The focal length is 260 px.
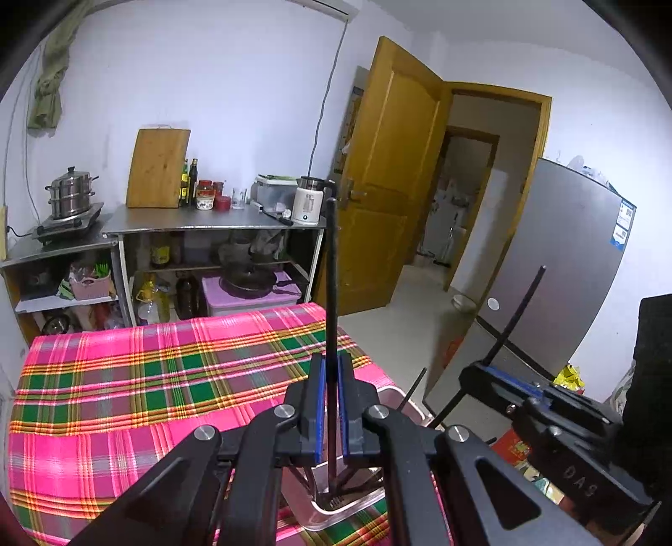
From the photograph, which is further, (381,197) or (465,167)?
(465,167)

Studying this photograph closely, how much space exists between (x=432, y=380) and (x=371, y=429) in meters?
1.679

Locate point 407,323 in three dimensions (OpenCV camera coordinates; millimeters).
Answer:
(624, 246, 2100)

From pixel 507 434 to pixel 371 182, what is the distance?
160.9 cm

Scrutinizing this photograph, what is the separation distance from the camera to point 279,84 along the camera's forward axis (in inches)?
45.17

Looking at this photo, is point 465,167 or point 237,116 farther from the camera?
point 465,167

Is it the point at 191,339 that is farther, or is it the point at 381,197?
the point at 381,197

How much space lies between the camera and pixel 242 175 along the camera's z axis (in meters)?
1.363

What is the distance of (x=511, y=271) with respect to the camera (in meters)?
0.880

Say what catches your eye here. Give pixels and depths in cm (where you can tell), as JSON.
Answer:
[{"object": "black chopstick", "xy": [331, 286], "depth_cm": 10.6}, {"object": "wooden door", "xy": [391, 177], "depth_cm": 152.3}, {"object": "pale pink utensil holder", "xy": [357, 506]}, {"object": "kettle", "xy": [309, 204], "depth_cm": 122.1}, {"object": "grey fridge", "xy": [559, 269]}, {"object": "steamer pot", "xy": [70, 193]}]

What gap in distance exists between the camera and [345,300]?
1.881 meters

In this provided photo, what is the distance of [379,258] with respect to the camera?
6.135 feet

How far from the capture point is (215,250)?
139.0cm

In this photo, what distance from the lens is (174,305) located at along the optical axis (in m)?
1.436

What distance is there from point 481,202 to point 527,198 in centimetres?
200.2

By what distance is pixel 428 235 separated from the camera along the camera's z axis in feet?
11.462

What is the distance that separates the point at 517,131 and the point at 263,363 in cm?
310.7

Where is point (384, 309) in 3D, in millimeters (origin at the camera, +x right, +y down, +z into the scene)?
(448, 134, 2210)
